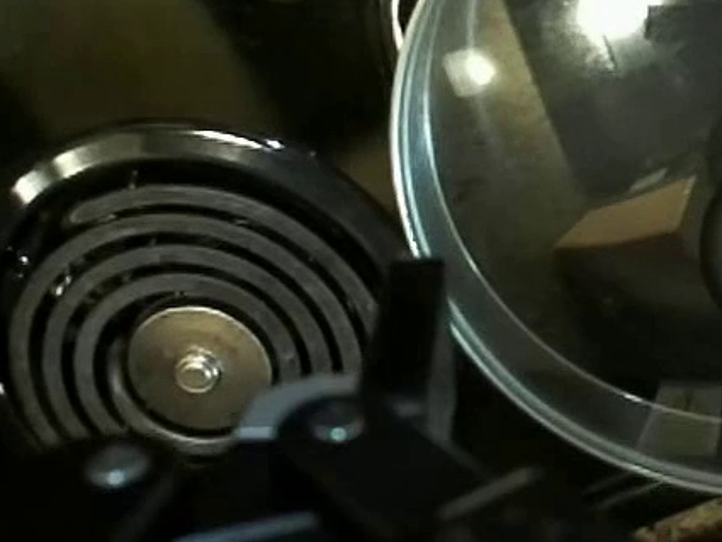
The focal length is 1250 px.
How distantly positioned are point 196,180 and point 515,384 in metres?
0.157

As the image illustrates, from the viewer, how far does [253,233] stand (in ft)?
1.471

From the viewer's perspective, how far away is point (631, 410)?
0.364m

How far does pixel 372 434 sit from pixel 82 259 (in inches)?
14.56

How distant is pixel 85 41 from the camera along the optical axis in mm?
439

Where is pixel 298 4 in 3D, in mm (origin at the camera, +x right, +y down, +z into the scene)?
(-20, -89, 417)

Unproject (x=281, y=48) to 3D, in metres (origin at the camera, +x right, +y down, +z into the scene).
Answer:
(-0.026, -0.075, 0.426)

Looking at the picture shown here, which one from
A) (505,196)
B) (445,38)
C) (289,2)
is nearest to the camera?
(445,38)

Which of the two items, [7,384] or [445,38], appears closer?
[445,38]

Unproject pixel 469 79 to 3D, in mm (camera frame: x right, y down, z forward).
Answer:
(29, -51, 326)

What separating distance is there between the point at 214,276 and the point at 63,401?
8.2 cm

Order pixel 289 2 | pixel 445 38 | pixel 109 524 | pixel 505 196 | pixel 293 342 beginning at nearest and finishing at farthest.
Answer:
pixel 109 524
pixel 445 38
pixel 505 196
pixel 289 2
pixel 293 342

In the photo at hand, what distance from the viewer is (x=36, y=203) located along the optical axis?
1.530 feet

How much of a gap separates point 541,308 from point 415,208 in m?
0.061

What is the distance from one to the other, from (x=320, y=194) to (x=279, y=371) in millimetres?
74

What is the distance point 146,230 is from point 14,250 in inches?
2.15

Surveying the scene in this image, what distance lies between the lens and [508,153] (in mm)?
342

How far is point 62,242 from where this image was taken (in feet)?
1.531

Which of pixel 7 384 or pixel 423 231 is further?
pixel 7 384

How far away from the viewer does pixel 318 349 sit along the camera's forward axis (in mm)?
465

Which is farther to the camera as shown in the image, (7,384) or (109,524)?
(7,384)

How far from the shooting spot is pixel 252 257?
455 mm

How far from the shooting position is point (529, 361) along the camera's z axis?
0.355m
